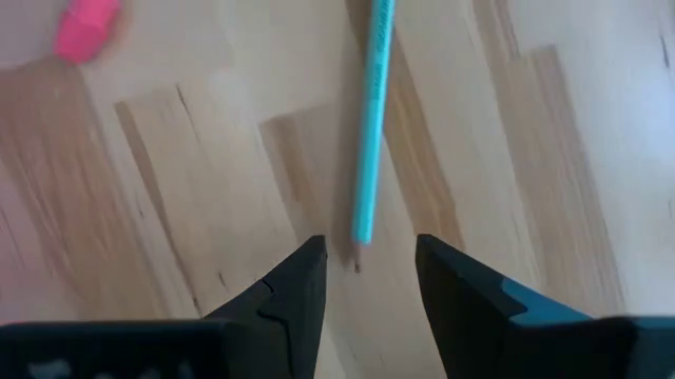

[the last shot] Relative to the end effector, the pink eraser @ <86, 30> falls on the left.
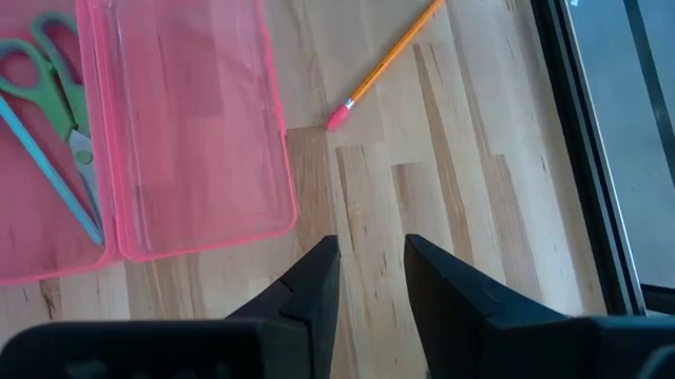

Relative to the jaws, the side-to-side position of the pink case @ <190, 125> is 13.6 centimeters to the left.
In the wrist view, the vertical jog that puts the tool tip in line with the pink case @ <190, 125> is 0.7 centimeters up.
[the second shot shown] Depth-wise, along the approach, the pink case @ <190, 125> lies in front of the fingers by 18.5 centimeters.
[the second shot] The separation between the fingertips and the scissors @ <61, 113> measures 27.3 centimeters.
